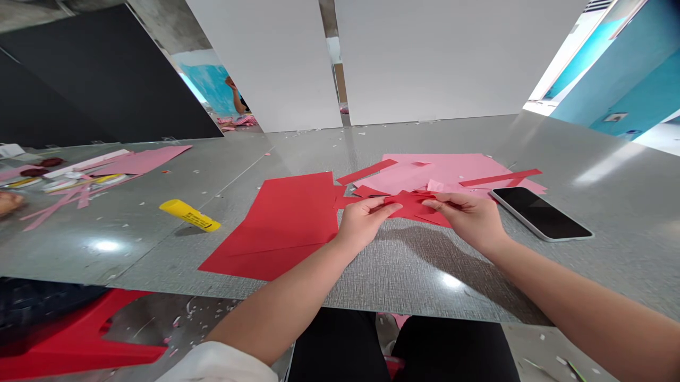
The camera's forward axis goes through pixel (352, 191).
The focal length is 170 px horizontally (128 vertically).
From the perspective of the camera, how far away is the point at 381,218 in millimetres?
226

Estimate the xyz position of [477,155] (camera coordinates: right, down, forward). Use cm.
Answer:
(37.9, -14.7, 50.5)

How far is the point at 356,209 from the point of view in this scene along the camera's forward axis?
0.226m

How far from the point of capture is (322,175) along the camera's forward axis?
504 mm

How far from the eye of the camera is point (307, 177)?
0.503 meters

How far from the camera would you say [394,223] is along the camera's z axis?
1.086 ft

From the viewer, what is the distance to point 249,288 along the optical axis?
0.845 ft

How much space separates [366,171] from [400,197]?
0.281 metres

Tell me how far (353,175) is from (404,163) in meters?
0.166

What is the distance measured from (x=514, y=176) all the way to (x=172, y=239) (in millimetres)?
821

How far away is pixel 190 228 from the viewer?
1.253 feet

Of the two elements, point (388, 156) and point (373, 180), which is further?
point (388, 156)

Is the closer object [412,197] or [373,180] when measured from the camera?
[412,197]

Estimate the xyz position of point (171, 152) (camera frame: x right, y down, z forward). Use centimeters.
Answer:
(-87.3, -25.2, 80.1)

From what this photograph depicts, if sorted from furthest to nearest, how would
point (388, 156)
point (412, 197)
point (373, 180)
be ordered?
point (388, 156) > point (373, 180) > point (412, 197)

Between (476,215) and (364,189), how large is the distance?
0.846 feet

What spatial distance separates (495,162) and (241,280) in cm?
67.9

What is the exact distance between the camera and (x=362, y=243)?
0.215 metres

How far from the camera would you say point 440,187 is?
399 millimetres

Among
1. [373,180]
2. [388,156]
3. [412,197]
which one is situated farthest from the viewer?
[388,156]

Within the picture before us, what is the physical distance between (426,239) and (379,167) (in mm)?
309

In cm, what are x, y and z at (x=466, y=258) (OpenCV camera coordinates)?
(17.9, 14.0, 26.2)
